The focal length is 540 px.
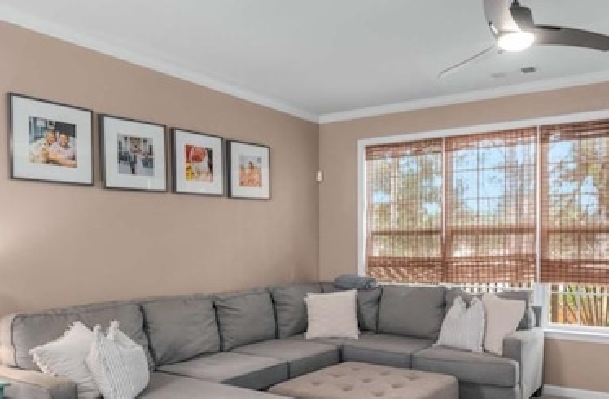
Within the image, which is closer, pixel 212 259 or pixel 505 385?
pixel 505 385

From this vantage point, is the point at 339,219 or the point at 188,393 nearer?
the point at 188,393

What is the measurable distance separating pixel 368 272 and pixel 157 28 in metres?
3.02

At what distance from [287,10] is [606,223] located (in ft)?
9.69

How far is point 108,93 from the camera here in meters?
4.00

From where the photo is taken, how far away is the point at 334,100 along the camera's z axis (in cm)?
532

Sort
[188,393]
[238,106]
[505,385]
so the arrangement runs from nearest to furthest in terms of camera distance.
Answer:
1. [188,393]
2. [505,385]
3. [238,106]

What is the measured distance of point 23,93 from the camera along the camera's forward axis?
3.54 metres

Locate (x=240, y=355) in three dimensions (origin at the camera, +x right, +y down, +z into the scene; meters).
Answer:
(-0.46, 1.14, 3.90)

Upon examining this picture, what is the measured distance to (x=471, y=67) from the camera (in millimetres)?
4225

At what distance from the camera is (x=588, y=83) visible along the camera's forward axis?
428cm

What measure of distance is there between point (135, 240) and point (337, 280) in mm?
1949

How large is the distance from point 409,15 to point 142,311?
2.60 m

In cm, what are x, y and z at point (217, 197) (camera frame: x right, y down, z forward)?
(-73, 0, 475)

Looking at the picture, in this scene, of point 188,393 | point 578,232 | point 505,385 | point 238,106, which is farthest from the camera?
point 238,106

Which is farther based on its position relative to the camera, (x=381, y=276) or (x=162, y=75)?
(x=381, y=276)

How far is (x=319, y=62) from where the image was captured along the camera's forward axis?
4251 millimetres

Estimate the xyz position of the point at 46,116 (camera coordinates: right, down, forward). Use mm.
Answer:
(-1591, -503, 3635)

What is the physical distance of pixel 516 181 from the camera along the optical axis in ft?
15.2

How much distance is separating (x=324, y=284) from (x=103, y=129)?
95.3 inches

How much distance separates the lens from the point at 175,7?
11.1ft

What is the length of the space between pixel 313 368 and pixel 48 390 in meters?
1.87

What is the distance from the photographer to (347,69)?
438 cm
